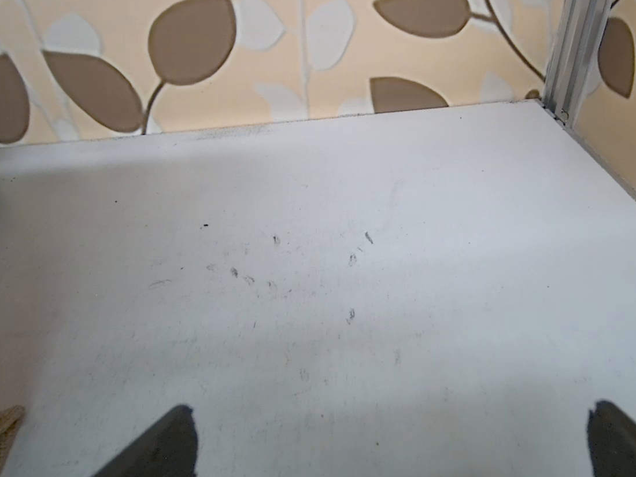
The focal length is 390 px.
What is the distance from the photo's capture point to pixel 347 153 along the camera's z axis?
0.388 m

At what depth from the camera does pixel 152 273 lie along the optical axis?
0.304 m

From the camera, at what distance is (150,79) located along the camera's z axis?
0.456 m

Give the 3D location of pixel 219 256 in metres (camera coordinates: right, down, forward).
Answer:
(-0.070, 0.011, 0.307)

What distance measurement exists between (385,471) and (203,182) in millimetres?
284

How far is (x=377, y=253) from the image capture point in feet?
0.935

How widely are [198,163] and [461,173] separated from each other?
26.1 cm

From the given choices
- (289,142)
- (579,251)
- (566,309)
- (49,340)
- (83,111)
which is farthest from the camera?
(83,111)

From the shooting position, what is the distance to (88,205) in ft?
1.257

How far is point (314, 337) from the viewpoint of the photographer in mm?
243

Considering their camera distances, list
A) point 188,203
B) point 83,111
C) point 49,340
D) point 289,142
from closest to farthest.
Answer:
1. point 49,340
2. point 188,203
3. point 289,142
4. point 83,111

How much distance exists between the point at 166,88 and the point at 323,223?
0.269 m

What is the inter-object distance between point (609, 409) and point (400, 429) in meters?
0.129

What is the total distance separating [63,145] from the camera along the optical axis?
0.472 metres

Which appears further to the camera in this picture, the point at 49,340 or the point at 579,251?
the point at 49,340

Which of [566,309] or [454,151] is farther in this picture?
[454,151]

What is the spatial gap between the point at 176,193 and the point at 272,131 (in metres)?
0.127

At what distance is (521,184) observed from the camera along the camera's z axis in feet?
1.042

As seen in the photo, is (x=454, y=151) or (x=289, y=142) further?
(x=289, y=142)

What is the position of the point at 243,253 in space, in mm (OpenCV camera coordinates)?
(-53, 9, 306)

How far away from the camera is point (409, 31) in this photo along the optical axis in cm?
40.8

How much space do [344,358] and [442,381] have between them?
0.056 meters

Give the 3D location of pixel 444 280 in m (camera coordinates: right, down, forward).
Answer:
(0.088, 0.027, 0.256)
